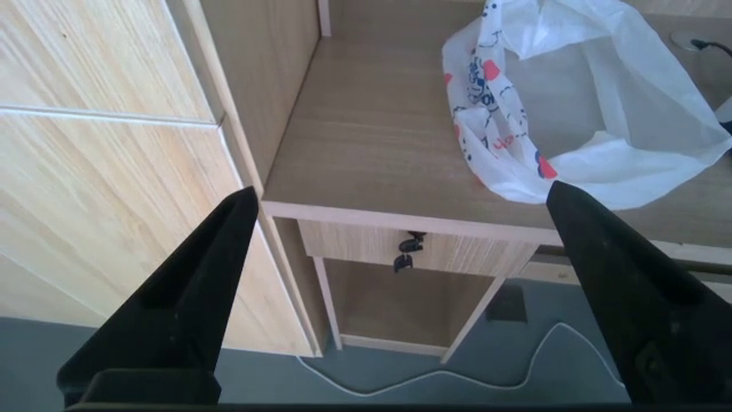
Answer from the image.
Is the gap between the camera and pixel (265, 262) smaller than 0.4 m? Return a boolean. false
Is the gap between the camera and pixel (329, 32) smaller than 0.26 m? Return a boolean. false
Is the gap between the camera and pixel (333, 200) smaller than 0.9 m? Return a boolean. true
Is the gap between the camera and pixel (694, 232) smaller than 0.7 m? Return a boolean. true
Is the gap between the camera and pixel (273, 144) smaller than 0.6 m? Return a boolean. true
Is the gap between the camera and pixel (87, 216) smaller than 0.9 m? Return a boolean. true
